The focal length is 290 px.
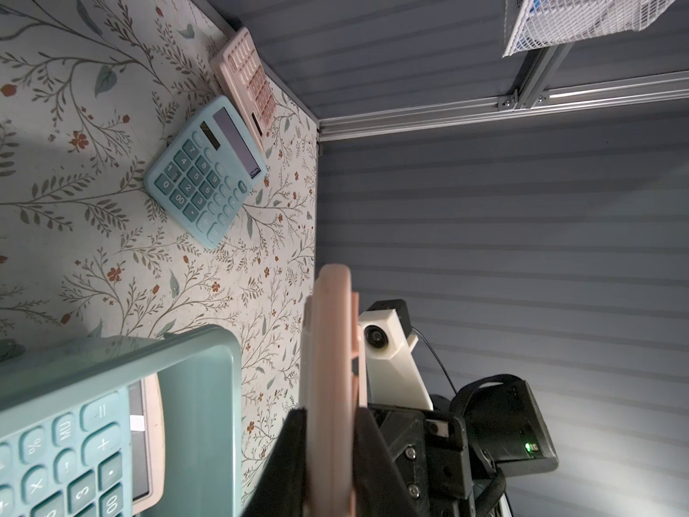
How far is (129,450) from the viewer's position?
198 millimetres

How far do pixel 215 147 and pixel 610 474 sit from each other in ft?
2.996

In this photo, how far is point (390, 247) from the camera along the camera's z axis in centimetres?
73.9

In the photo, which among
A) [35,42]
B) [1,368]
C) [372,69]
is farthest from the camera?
[372,69]

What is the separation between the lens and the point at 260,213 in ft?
1.596

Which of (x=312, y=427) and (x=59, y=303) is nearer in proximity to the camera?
(x=312, y=427)

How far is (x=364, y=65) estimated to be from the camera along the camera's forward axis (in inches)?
20.96

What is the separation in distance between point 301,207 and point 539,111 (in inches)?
20.81

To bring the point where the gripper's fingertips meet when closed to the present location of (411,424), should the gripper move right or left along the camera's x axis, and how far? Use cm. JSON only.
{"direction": "right", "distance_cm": 4.9}

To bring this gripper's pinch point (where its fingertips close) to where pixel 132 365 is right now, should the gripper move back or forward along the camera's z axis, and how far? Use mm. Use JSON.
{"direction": "forward", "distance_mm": 48}

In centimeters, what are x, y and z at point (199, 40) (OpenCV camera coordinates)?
(-18.2, -25.5, 35.0)

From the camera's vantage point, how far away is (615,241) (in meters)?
0.613

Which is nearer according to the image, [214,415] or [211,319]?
[214,415]

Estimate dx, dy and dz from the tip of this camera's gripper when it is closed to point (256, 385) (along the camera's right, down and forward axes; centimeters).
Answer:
(-14.8, 15.6, 39.9)

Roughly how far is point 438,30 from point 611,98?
0.396 meters

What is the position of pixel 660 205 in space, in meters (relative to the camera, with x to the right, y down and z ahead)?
(0.593, -0.093, 0.593)

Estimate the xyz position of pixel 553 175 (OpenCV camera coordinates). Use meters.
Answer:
(0.434, -0.162, 0.641)

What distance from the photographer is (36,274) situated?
0.207 metres

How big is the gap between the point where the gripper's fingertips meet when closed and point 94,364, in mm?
124

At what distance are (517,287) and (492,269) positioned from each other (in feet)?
0.193

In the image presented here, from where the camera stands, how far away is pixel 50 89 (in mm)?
211

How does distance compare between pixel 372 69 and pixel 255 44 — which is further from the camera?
pixel 372 69

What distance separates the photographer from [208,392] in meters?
0.222

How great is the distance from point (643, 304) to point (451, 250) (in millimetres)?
353

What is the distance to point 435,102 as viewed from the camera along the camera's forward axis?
65.9 centimetres

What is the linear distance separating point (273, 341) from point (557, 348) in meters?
0.589

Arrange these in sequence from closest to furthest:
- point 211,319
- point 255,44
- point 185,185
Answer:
point 185,185 < point 211,319 < point 255,44
